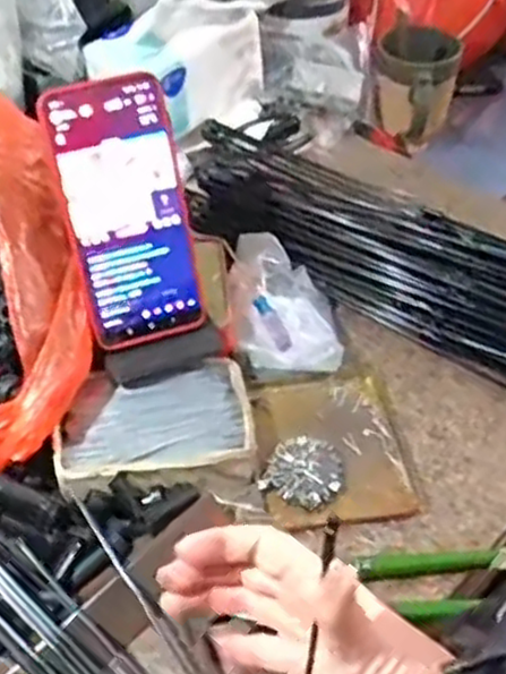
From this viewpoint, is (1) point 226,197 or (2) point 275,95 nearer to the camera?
(1) point 226,197

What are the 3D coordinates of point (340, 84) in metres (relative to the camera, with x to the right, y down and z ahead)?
(0.085, -0.250, 0.825)

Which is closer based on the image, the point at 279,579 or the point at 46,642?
the point at 279,579

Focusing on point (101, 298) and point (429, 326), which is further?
point (429, 326)

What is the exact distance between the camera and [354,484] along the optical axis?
527 millimetres

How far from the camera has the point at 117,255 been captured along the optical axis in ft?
1.691

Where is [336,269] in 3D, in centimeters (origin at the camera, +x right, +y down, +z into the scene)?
(6.6, -5.4, 65.5)

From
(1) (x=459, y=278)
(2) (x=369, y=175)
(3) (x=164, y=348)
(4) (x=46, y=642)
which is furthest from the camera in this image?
(2) (x=369, y=175)

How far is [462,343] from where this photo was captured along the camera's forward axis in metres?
0.606

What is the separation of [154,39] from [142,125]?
0.254 meters

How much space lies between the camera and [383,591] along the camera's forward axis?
1.583 ft

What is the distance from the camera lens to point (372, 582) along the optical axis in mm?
481

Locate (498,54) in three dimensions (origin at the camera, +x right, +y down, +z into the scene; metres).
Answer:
(0.317, -0.365, 1.100)

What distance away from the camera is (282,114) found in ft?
2.701

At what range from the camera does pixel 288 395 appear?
0.575m

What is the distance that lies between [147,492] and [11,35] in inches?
17.07

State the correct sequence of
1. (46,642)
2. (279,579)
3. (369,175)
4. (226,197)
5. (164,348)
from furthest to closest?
(369,175)
(226,197)
(164,348)
(46,642)
(279,579)

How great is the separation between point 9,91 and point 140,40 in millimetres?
125

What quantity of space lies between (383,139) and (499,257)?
29.7 centimetres

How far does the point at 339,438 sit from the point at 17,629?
247 millimetres

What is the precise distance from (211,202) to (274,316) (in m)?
0.142

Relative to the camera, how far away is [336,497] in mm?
515

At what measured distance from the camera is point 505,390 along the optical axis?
59.2cm
